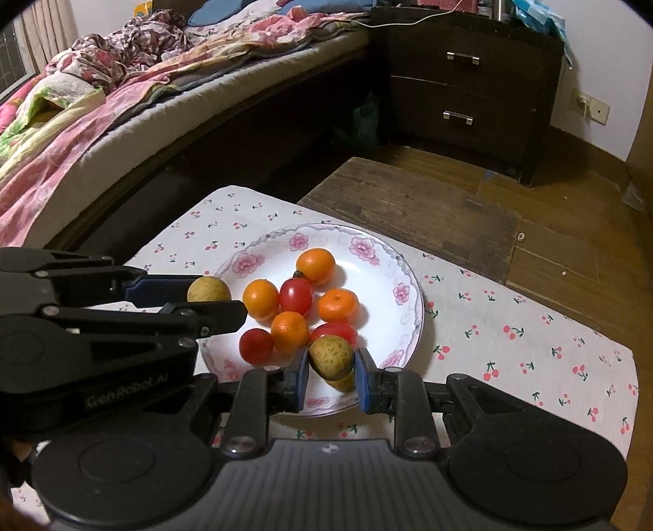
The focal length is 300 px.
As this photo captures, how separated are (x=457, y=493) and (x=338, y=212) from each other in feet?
1.169

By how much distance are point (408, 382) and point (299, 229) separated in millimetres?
230

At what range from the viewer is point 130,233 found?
36.0 cm

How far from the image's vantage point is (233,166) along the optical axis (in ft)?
1.644

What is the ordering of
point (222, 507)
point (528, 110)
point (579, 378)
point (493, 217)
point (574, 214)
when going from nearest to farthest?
point (222, 507) < point (579, 378) < point (493, 217) < point (528, 110) < point (574, 214)

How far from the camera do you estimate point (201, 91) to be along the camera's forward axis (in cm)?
37.0

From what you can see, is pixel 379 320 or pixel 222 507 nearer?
pixel 222 507

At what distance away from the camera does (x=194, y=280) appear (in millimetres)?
174

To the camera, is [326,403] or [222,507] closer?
[222,507]

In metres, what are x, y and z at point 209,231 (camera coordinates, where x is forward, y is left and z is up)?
(0.358, 0.151, 0.066)

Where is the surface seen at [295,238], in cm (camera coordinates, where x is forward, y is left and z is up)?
(29.8, 3.3, 4.5)

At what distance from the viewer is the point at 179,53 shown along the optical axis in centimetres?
76.0

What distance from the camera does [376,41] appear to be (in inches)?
27.00

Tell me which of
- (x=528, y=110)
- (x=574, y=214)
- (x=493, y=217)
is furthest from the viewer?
(x=574, y=214)

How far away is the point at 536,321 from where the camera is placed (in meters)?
0.229

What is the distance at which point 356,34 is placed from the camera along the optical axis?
0.630 m

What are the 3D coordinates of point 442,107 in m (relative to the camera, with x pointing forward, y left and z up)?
(0.761, -0.340, 0.532)

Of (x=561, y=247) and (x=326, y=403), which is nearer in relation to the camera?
(x=326, y=403)

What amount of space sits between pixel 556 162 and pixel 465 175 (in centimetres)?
48.8

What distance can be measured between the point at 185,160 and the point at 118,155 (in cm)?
11.9

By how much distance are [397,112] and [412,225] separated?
27.92 inches

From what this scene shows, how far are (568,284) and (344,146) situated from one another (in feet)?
2.443

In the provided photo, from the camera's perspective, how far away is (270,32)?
1.551ft
